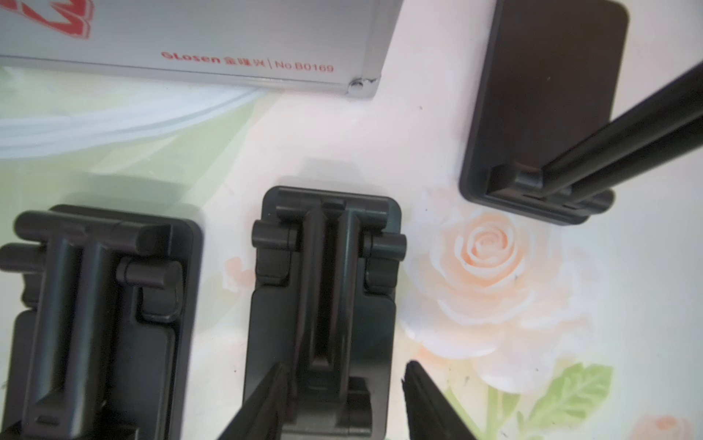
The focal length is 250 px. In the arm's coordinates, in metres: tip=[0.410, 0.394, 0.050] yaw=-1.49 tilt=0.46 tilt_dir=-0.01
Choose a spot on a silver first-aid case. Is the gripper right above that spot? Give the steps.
Silver first-aid case: pixel (272, 43)
Spot straight below the gripper: (345, 353)
Offset right in the image ≈ -0.029 m
Offset up in the image ≈ 0.116 m
Image right, in the arm's axes = (cos(yaw), sin(yaw)) = (cos(-1.49), sin(-1.49)) = (0.081, -0.997)
Image up, in the arm's axes = (-sin(yaw), cos(yaw)) = (0.997, 0.081)
Move = offset right × image right + offset up × image up = -0.029 × (0.081, -0.997) + 0.116 × (0.997, 0.081) = (0.113, 0.038) m
New position = tip + move = (0.410, 0.394) + (0.113, 0.038) = (0.523, 0.432) m
Length of the move = √(0.113² + 0.038²) = 0.119 m
Lined up (within 0.02 m)? 0.119 ≥ 0.02, so no
